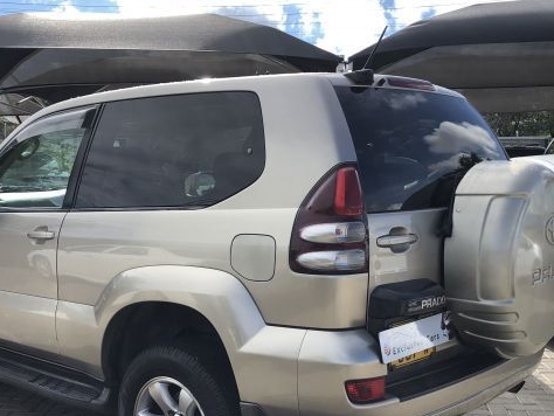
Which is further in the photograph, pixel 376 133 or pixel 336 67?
pixel 336 67

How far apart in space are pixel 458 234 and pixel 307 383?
2.88 feet

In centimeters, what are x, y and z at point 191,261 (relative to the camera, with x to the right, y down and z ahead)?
(-35, 22, 265)

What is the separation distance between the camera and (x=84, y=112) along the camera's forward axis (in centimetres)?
339

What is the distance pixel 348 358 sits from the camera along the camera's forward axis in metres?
2.29

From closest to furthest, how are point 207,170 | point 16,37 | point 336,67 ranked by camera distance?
point 207,170 < point 16,37 < point 336,67

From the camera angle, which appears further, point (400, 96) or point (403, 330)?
point (400, 96)

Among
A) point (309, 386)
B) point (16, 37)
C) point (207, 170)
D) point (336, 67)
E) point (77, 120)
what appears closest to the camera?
point (309, 386)

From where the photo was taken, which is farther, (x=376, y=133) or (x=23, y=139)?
(x=23, y=139)

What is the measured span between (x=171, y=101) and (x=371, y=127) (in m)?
0.96

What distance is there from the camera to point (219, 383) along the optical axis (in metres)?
2.59

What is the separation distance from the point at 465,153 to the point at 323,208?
98 centimetres

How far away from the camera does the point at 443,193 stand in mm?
2811

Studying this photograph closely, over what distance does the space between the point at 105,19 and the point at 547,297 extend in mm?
10833

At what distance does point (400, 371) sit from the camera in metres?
2.46

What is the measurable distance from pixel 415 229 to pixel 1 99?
16882mm

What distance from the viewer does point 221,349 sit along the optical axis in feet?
8.91

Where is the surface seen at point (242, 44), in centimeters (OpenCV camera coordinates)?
(-61, -278, 1147)

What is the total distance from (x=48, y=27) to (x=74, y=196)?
9.05m

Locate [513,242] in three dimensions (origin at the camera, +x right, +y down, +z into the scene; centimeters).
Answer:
(91, 14, 257)

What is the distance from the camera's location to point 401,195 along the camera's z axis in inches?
104

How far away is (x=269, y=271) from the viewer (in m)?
2.44

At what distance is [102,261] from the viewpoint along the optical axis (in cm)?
297
